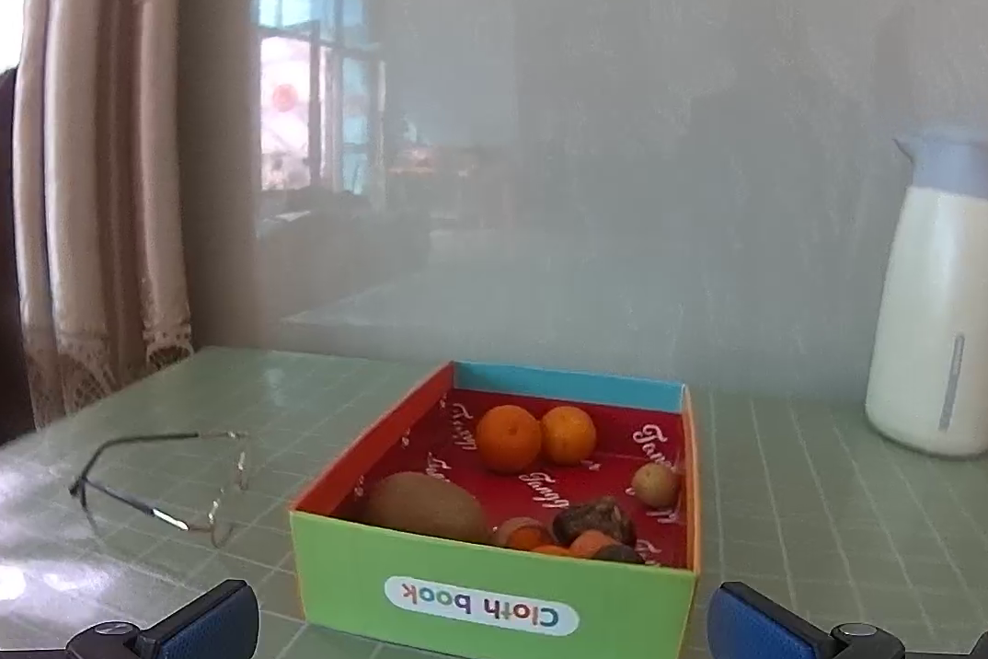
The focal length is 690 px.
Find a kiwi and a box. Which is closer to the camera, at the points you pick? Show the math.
Kiwi: at (411, 502), depth ≈ 32.3 cm
Box: at (611, 622), depth ≈ 25.4 cm
Depths: 25.4 < 32.3
Closer to the camera: box
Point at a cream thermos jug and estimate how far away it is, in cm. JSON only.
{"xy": [953, 277], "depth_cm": 43.8}
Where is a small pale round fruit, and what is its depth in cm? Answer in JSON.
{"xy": [657, 485], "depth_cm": 40.2}
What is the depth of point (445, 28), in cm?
61.6
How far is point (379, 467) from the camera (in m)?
0.38
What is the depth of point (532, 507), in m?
0.41
